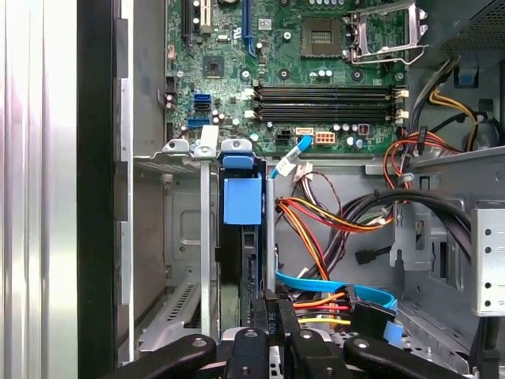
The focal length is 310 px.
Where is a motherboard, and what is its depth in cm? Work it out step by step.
Position in the image: (263, 70)
Opposite edges: (166, 77), (404, 77)
Size in pixels = 404 - 166 = 238 px
Actual size ≈ 24.3 cm
Distance = focal length · actual size / size in pixels = 310 · 24.3 / 238 = 31.7 cm
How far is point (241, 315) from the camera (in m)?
0.181
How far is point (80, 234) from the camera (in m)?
0.161
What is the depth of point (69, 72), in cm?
33.6
